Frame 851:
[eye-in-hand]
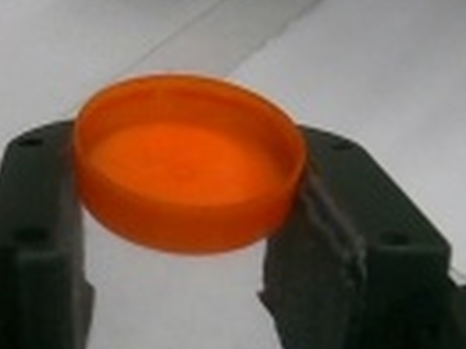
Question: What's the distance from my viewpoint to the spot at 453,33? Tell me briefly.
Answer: Roughly 251 mm from the viewpoint.

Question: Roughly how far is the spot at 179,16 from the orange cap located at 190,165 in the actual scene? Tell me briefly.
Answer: approx 134 mm

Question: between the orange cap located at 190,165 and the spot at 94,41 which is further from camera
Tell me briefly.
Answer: I'd go with the spot at 94,41.

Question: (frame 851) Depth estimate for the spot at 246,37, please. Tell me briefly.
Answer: That's 236 mm.

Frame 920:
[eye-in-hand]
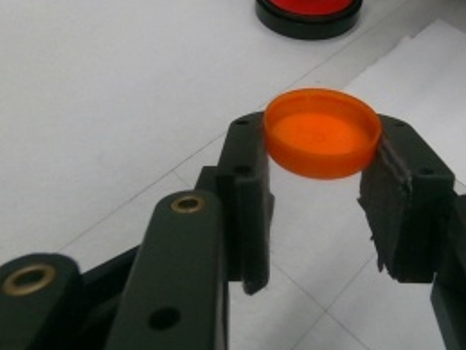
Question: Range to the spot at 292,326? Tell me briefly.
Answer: The spot at 292,326 sits about 141 mm away.

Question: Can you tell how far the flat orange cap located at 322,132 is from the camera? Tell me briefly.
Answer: Around 110 mm.

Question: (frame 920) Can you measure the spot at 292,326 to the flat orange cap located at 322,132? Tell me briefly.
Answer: ~74 mm

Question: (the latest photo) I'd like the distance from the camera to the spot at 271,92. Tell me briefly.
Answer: The camera is 212 mm from the spot at 271,92.

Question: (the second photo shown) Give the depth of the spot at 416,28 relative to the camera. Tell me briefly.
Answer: That's 240 mm.

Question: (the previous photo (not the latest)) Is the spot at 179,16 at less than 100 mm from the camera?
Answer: No.

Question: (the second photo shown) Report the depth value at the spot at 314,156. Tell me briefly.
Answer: Its depth is about 98 mm.

